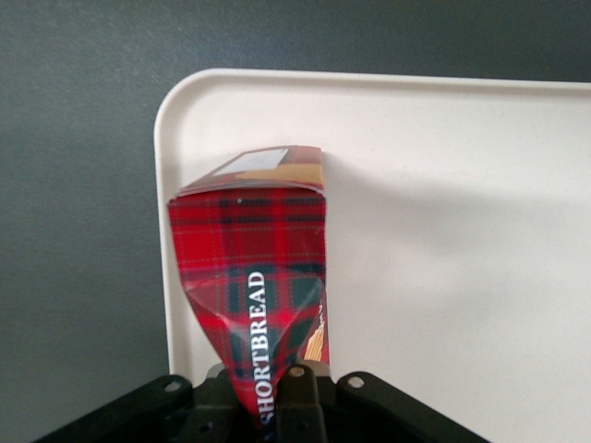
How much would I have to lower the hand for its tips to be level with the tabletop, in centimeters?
5.5
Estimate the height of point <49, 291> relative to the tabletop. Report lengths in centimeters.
0.0
